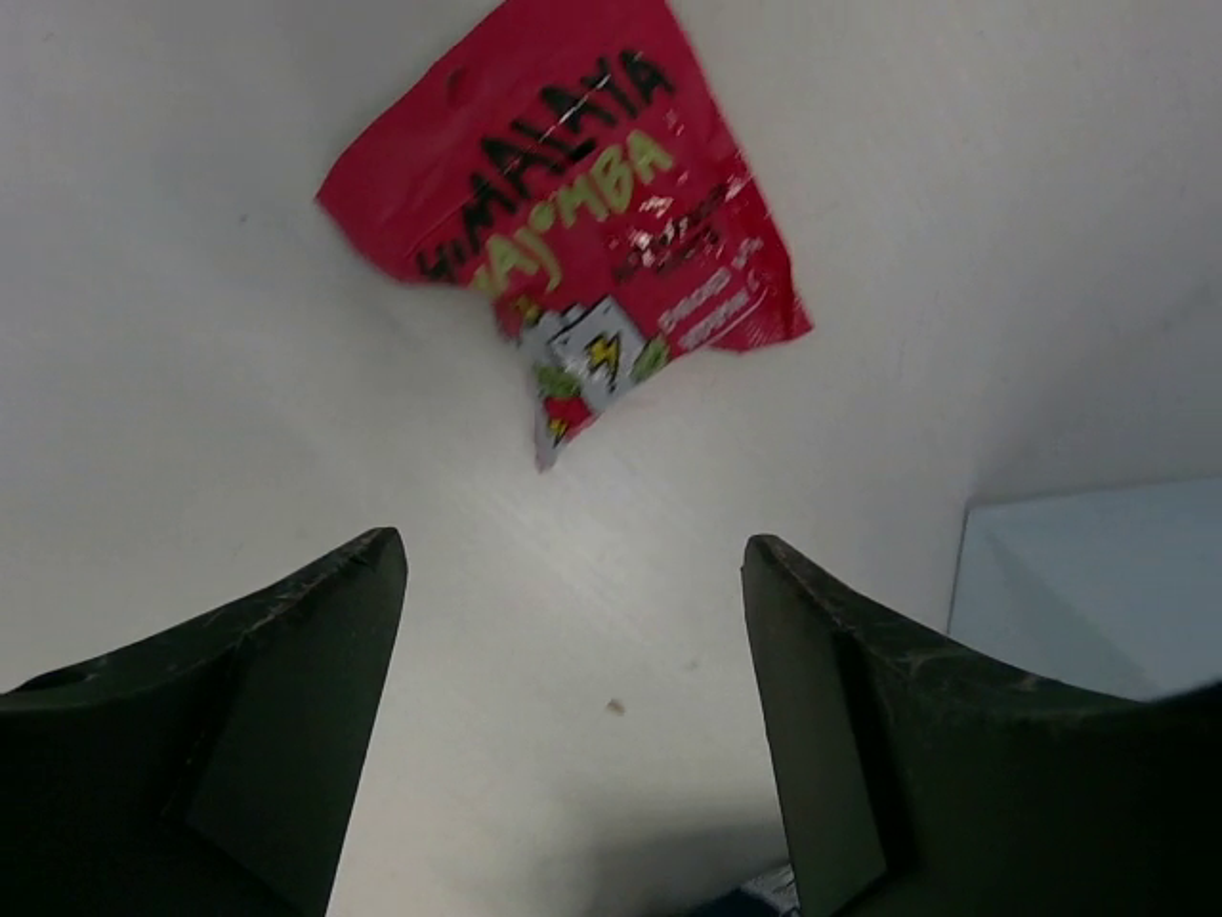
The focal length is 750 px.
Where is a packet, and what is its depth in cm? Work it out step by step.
Pixel: (558, 172)
Edges: (463, 41), (638, 383)
Apparent span = √((638 − 463)² + (383 − 41)²) = 384 px
Actual span ≈ 8.2 cm
Depth = focal length × actual span ÷ apparent span = 750 × 8.2 ÷ 384 = 16.0 cm
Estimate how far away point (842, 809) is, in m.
0.09
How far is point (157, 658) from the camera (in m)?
0.08
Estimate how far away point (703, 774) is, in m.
0.27
